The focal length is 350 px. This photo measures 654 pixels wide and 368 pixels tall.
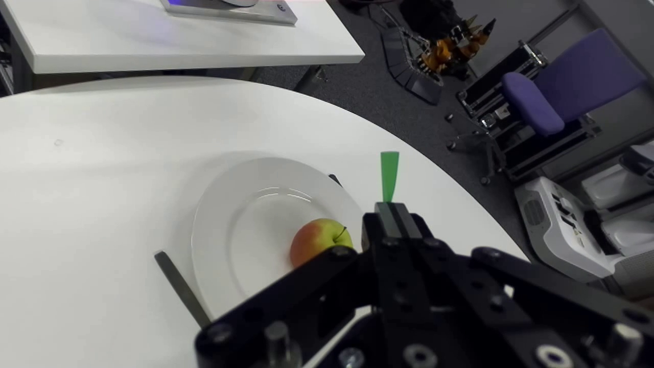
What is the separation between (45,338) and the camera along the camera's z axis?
0.26m

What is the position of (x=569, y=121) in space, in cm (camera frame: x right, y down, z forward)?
(166.4, -41.3, 234.6)

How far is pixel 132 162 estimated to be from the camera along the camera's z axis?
1.210ft

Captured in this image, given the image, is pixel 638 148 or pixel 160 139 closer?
pixel 160 139

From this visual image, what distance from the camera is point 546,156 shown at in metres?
2.67

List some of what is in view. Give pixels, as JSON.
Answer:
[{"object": "strip", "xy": [389, 173]}]

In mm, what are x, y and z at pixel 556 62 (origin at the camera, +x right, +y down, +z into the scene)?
(1629, -839, 2426)

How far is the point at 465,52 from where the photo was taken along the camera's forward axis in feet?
9.92

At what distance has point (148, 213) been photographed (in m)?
0.35

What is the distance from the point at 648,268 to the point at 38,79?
3888mm

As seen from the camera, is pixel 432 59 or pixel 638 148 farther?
pixel 432 59

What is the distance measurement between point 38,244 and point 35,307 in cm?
5.2

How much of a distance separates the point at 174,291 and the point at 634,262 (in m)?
3.75

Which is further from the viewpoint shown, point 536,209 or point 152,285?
point 536,209

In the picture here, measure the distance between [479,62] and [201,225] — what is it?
3.94 m

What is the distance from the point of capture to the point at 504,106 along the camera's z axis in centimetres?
268.5

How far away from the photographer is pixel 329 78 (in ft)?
6.85

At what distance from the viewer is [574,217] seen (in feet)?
8.14
